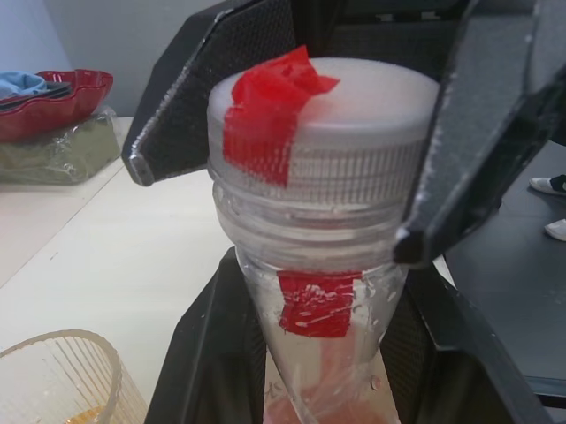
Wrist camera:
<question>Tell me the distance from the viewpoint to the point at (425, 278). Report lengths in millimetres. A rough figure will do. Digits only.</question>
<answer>64</answer>
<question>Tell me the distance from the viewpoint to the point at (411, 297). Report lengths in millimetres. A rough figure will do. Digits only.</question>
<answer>61</answer>
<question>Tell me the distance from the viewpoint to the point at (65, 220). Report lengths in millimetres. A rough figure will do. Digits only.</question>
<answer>392</answer>
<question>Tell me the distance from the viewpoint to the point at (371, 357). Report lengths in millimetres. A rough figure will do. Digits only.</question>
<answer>68</answer>
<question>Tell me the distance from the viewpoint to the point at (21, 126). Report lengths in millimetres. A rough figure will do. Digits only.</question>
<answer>416</answer>
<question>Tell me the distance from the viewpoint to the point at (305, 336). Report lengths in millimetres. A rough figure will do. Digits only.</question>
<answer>62</answer>
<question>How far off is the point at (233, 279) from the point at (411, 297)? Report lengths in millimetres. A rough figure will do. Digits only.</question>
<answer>32</answer>
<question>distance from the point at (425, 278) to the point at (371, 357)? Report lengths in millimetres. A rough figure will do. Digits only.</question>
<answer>19</answer>
